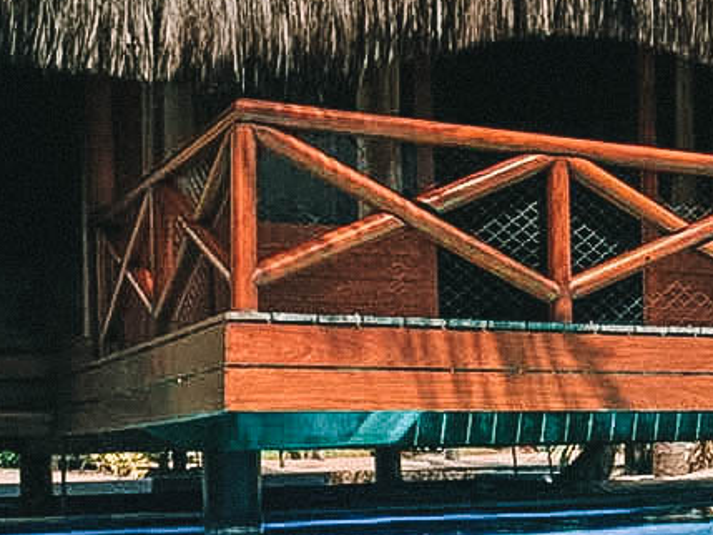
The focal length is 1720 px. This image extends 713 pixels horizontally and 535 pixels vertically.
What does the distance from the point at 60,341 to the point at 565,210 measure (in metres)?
3.67

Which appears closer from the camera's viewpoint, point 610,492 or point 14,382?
point 14,382

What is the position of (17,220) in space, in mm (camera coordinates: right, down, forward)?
(-1799, -270, 9761)

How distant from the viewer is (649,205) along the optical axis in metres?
7.23

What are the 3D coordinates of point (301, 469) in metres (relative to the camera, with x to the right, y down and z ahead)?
(-0.50, 1.99, 17.57)

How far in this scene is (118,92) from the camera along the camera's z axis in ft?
28.6

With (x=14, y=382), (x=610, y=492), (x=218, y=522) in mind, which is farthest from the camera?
(x=610, y=492)

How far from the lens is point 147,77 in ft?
23.4

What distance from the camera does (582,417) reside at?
7365 millimetres

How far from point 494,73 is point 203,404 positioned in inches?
136

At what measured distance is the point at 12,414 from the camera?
9574 mm

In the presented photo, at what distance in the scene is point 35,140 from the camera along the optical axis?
32.2 ft

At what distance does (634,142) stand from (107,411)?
311 cm

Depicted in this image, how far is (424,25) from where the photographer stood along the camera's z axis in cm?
755

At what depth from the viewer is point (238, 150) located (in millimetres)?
6397

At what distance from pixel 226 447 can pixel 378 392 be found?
1.07m

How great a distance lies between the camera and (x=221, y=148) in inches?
257

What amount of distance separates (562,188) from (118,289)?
7.57 ft

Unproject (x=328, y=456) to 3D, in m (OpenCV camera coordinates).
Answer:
(-0.31, 2.39, 22.56)

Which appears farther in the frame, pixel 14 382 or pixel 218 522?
pixel 14 382

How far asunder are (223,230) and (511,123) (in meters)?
2.51

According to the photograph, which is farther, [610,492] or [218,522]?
[610,492]

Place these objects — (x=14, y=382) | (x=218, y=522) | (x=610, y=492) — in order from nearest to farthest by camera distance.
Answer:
(x=218, y=522) → (x=14, y=382) → (x=610, y=492)
